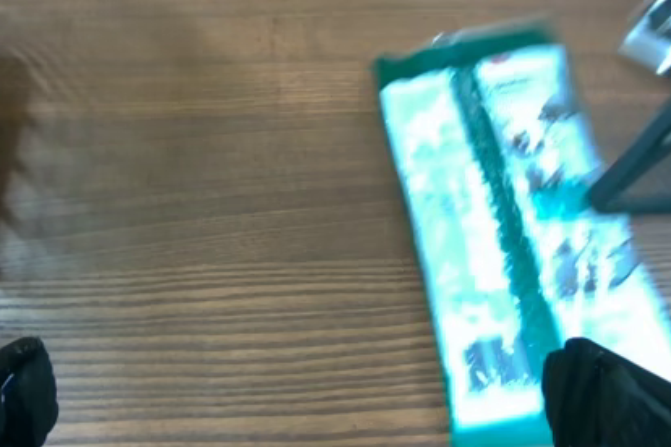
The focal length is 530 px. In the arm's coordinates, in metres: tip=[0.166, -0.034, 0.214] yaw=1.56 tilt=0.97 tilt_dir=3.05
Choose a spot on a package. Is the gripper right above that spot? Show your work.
Package: pixel (538, 280)
Going straight down, the gripper lands at: (256, 438)
Gap right in the picture ~ 0.166 m
Gap up in the picture ~ 0.087 m
Picture right, in the arm's axes = (cos(yaw), sin(yaw)) = (cos(1.56), sin(1.56)) = (0.011, 1.000)
Picture up, in the arm's axes = (-sin(yaw), cos(yaw)) = (-1.000, 0.011)
Move = gap right * picture right + gap up * picture up = 0.166 * (0.011, 1.000) + 0.087 * (-1.000, 0.011) = (-0.085, 0.167) m
Target = tip + move = (0.166, -0.034) + (-0.085, 0.167) = (0.081, 0.133) m
Length of the move = sqrt((-0.085)**2 + 0.167**2) = 0.187 m
Lined up (within 0.02 m)? 0.187 >= 0.02, so no
